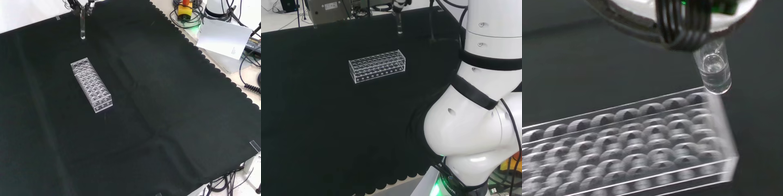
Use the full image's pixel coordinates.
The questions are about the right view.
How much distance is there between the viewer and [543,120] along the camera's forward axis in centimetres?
48.3

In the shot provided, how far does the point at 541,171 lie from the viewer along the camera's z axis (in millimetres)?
446

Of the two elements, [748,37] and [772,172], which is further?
[748,37]

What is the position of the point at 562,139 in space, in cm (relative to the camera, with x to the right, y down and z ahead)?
(-10.5, 4.9, 46.2)

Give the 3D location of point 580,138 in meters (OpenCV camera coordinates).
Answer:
(-0.084, 0.048, 0.461)

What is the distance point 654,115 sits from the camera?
46.8cm

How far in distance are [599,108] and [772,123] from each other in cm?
20.2

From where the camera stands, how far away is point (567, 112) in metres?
0.486

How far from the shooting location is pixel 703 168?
1.417 ft

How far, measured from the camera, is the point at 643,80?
49.7cm

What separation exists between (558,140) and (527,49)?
15.3 centimetres

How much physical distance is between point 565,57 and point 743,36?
234 mm

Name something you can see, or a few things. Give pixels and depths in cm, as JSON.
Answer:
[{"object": "rack", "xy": [602, 157], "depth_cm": 44.9}]

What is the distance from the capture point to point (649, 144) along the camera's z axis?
1.481ft

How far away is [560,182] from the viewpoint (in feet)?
1.442

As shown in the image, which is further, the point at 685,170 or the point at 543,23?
the point at 543,23

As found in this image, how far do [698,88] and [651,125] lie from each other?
0.232ft

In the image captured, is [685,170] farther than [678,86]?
No
